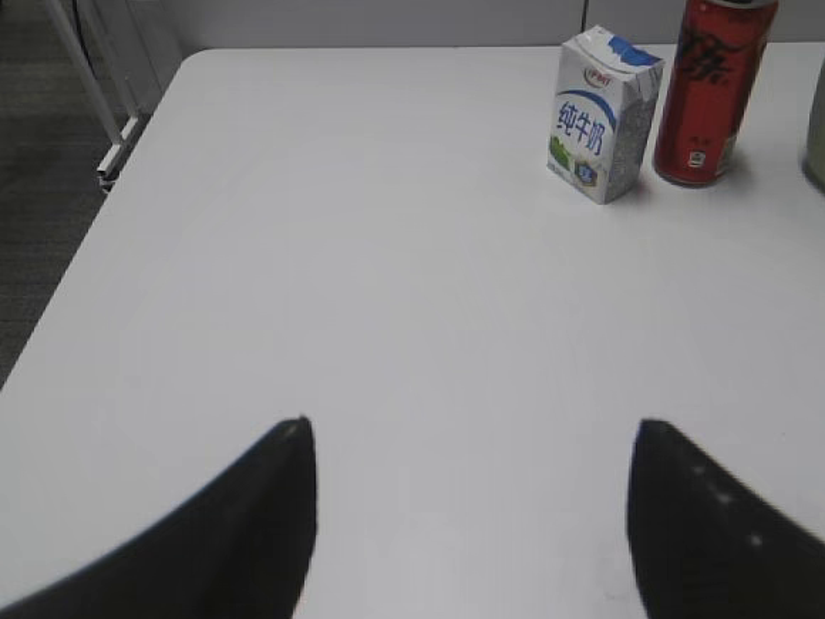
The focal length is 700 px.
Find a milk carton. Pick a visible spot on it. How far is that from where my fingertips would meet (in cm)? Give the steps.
Where the fingertips would meet: at (468, 468), depth ≈ 12.0 cm
Milk carton: at (608, 83), depth ≈ 44.2 cm
Ahead = object depth - fingertip depth = 44.2 - 12.0 = 32.2 cm
Right of the fingertips ≈ 9.4 cm
Down from the fingertips ≈ -15.8 cm
Total distance = √(ahead² + right² + down²) = √(32.2² + 9.4² + (-15.8)²) = 37.1 cm
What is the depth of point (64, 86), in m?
2.042
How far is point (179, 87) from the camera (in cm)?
63.8
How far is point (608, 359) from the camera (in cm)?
41.2
